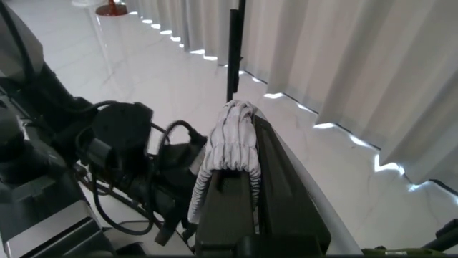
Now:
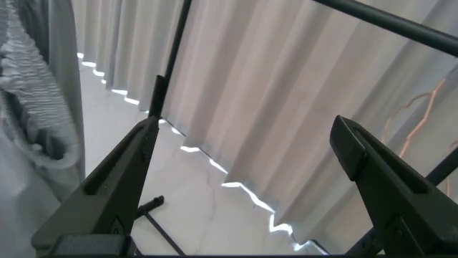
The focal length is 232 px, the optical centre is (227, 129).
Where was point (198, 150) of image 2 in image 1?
[282, 95]
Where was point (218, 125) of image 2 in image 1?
[301, 63]
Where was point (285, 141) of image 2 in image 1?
[390, 65]
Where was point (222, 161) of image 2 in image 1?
[310, 103]
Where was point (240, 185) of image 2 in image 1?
[334, 126]
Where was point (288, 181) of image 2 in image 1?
[396, 114]
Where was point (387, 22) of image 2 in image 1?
out of view
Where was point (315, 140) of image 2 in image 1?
[436, 56]
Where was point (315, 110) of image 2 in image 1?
[437, 12]
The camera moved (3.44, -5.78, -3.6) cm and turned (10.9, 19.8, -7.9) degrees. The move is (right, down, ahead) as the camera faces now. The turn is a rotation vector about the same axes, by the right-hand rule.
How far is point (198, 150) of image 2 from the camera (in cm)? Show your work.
Same point in image 1: (282, 95)
Lens distortion: small
Corrected for the turn = (282, 95) rotated by (-10.9, -19.8, 7.9) degrees = (202, 142)
Parallax in y = 142 - 150 = -8 px, too small to triangulate
Depth ≈ 172.6 cm
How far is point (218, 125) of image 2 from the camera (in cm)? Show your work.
Same point in image 1: (301, 63)
Lens distortion: small
Corrected for the turn = (301, 63) rotated by (-10.9, -19.8, 7.9) degrees = (222, 116)
Parallax in y = 116 - 125 = -9 px, too small to triangulate
Depth ≈ 157.7 cm
